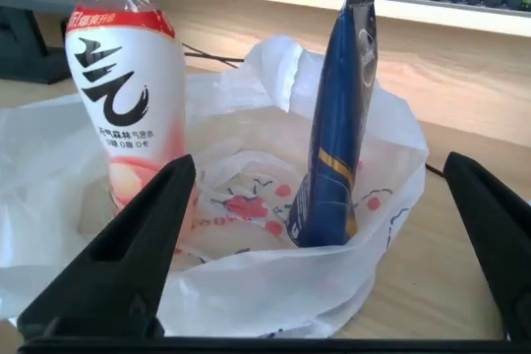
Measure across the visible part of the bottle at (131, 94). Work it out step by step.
Actual size ≈ 4.8 cm
Edges: (87, 109), (185, 77)
Size in the image = √((185 - 87)² + (109 - 77)²) = 103 px
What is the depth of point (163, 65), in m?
0.15
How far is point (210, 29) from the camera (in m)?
0.57
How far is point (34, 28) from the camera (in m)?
0.57
